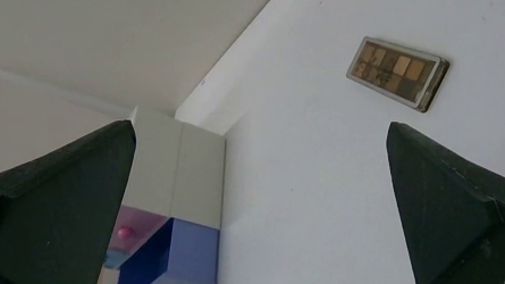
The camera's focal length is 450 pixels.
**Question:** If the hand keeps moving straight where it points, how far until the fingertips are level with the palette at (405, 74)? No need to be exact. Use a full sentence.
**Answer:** Projected onto the approach axis, the distance from the fingertips to the palette at (405, 74) comes to 0.20 metres.

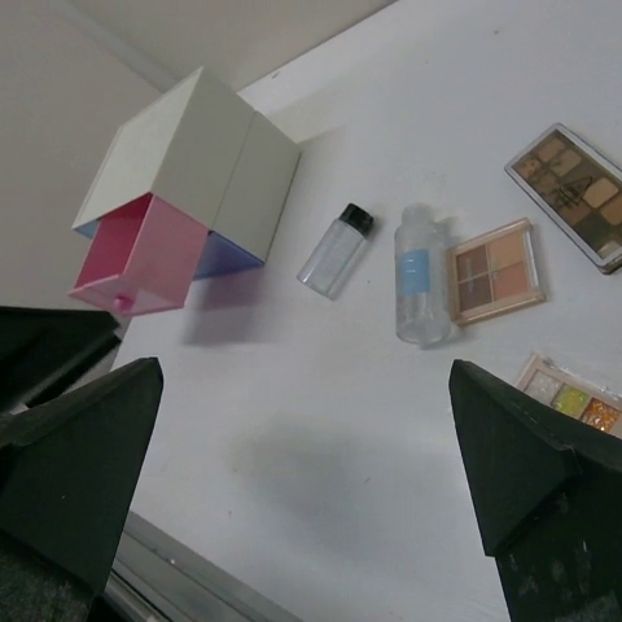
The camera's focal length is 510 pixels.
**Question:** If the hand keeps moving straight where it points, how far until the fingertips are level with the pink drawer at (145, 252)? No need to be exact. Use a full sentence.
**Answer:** Projected onto the approach axis, the distance from the fingertips to the pink drawer at (145, 252) comes to 0.29 metres.

